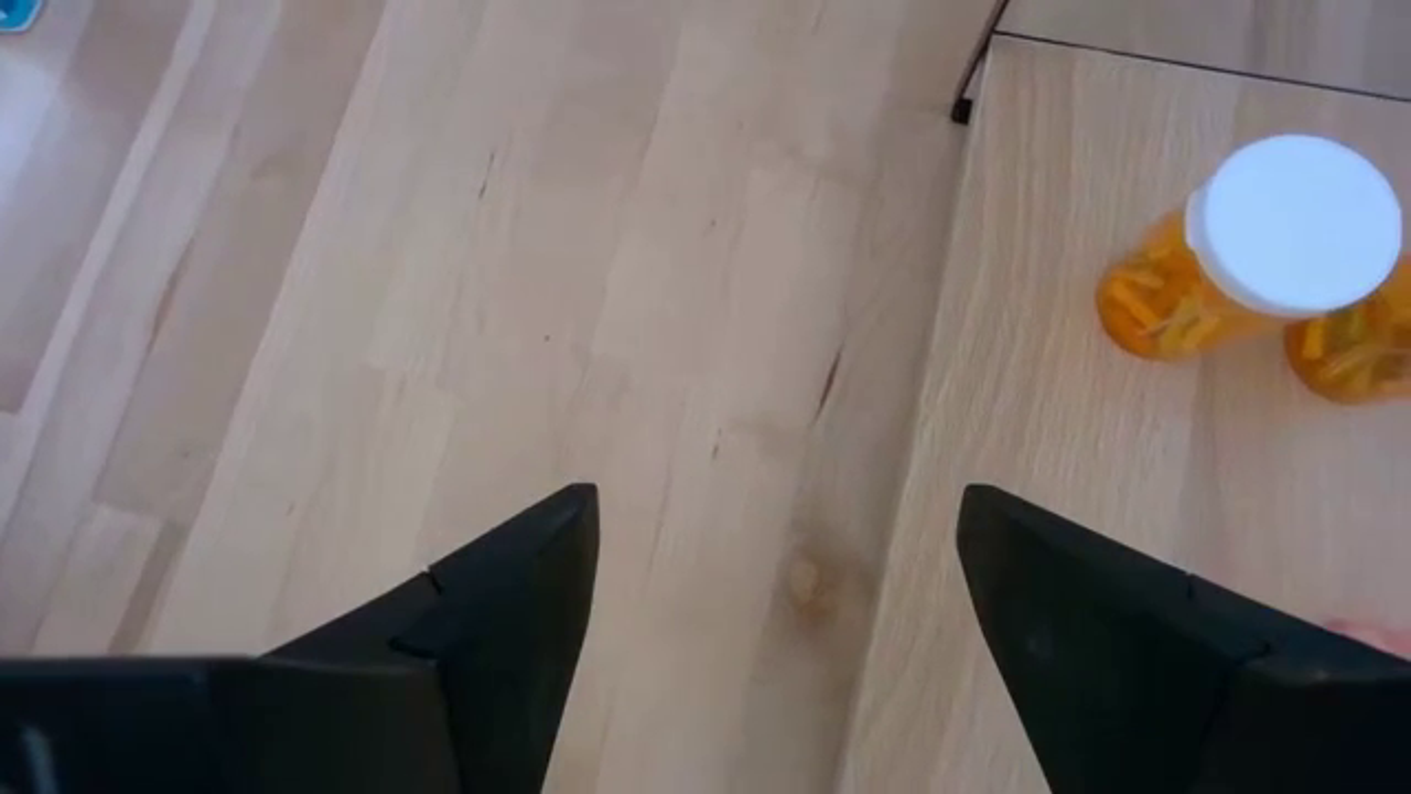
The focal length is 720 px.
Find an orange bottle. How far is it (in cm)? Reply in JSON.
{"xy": [1275, 245], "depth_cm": 17.1}
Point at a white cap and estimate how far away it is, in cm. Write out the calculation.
Pixel: (1295, 208)
Edge pixels: (1228, 158), (1363, 294)
Size in pixels = √((1363 − 1228)² + (294 − 158)²) = 192 px
Actual size ≈ 4.5 cm
Depth = focal length × actual size / size in pixels = 720 × 4.5 / 192 = 16.9 cm
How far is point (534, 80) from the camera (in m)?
0.32
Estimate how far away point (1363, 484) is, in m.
0.22
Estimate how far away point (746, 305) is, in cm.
29.4
